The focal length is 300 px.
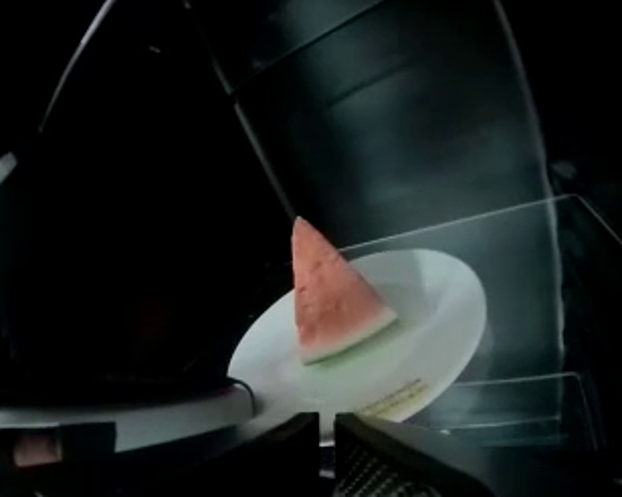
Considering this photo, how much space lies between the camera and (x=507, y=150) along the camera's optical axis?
0.252 m

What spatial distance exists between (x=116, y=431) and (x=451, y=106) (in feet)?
1.073

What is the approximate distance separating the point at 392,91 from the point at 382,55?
0.117 ft

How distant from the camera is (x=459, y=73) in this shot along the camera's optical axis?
0.790ft

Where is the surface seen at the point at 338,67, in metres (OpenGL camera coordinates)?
(0.025, 0.179, -0.280)

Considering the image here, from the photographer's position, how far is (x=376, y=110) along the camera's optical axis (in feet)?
0.938

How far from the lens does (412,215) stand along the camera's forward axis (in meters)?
0.318

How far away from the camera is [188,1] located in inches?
11.66

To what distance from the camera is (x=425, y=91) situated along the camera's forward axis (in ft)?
0.852

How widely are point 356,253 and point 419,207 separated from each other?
89mm

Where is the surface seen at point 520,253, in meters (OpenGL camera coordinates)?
(0.218, -0.003, -0.280)

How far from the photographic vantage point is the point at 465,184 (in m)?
0.282

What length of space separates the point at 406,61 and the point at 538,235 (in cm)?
21.5

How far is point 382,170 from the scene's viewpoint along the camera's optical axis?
31.2 cm

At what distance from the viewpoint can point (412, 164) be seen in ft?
0.972

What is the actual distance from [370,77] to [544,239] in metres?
0.238

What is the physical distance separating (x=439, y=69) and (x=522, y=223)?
0.171 m

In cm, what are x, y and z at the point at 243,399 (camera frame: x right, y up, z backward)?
(-3.3, -7.0, -13.3)
